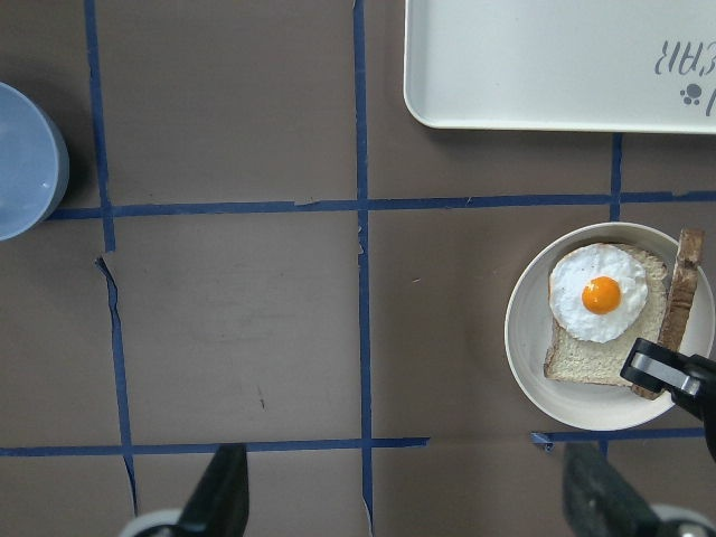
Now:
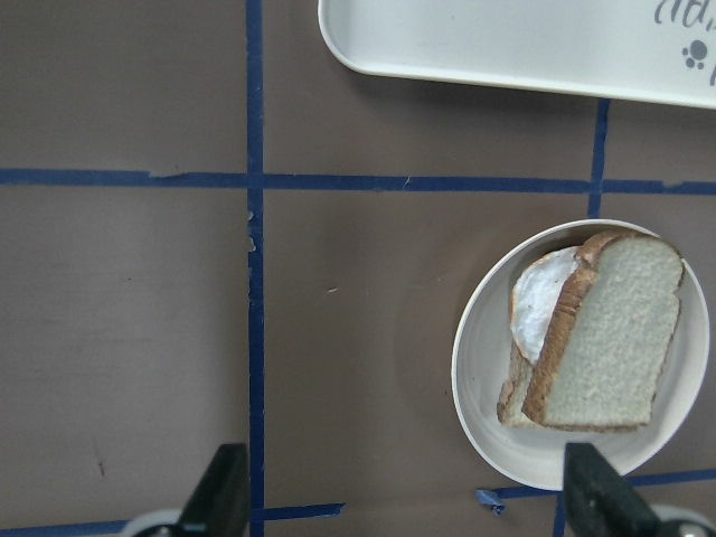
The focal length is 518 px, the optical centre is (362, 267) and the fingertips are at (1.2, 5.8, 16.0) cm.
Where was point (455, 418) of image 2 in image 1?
[512, 375]
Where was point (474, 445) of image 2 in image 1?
[528, 396]
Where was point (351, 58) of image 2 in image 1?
[426, 118]
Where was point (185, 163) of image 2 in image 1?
[316, 195]
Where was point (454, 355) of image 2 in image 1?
[507, 326]
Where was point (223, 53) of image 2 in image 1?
[341, 122]
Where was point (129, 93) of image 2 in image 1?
[281, 153]
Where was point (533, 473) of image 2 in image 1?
[575, 418]
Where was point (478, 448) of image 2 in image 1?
[531, 398]
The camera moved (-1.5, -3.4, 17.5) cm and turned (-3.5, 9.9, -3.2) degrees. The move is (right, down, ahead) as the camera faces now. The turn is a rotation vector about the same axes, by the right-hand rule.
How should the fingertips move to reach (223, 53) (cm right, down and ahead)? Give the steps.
Same point in image 1: (341, 122)
Lens distortion: small
With the camera's turn undone = (341, 122) rotated by (3.5, -9.9, 3.2) degrees = (258, 80)
Disparity in x = 258 - 223 = 35 px
Pixels from centre = 258 - 362 = -104 px
Depth = (focal length * move right - pixels from centre * move ahead) / disparity = (518 * (-1.5) - (-104) * 17.5) / 35 = (-777 - (-1820)) / 35 = 1043 / 35 = 29.8 cm
Right of the camera = (x - centre x) * depth / focal length = (223 - 362) * 29.8 / 518 = -8.0 cm
Down from the camera = (y - centre y) * depth / focal length = (53 - 267) * 29.8 / 518 = -12.3 cm
Offset = (right, down, depth) - fingertips = (-8.0, -12.3, 29.8) - (1.2, 5.8, 16.0) = (-9.2, -18.1, 13.8) cm
Between the fingers? no
